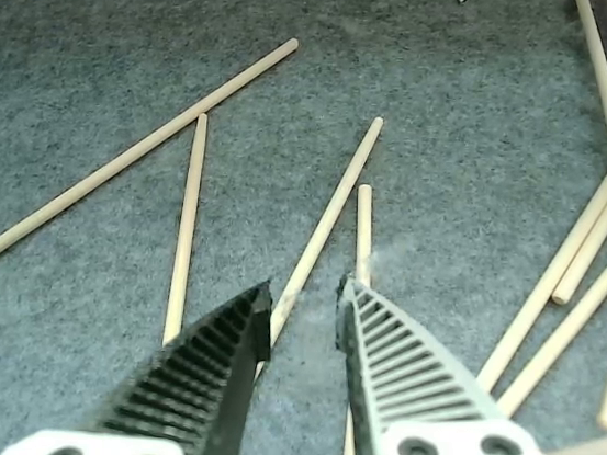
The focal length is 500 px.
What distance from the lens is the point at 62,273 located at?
185 millimetres

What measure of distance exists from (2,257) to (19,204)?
0.022 m

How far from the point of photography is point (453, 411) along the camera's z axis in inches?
3.66

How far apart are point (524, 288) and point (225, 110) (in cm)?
14.4

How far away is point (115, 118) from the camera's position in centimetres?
21.4

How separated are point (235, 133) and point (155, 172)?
0.039m

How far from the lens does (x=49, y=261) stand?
186 mm

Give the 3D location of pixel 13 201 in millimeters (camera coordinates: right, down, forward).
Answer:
(-114, -10, 193)

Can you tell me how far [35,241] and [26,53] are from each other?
0.097m

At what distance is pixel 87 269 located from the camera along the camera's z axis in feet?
0.614

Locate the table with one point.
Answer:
(77, 90)

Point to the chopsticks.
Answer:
[324,222]

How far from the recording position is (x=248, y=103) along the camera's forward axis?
224mm

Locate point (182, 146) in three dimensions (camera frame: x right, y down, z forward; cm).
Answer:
(-5.2, -3.5, 21.3)

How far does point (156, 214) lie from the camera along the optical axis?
199 millimetres

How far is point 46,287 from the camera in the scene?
182mm
